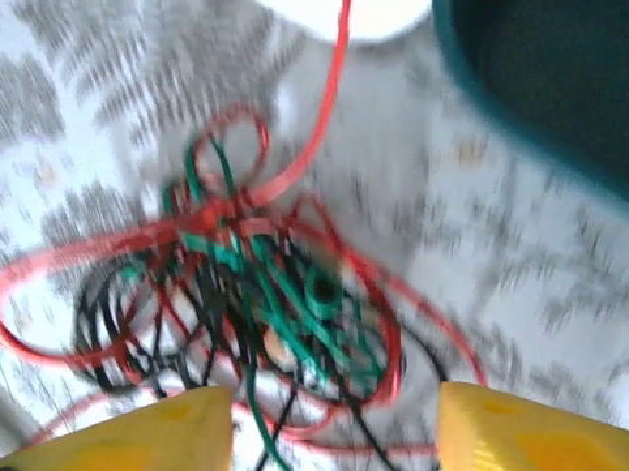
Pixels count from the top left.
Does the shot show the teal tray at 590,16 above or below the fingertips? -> above
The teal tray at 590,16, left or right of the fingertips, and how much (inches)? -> right 3.9 in
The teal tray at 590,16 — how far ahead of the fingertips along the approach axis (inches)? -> 5.3 in
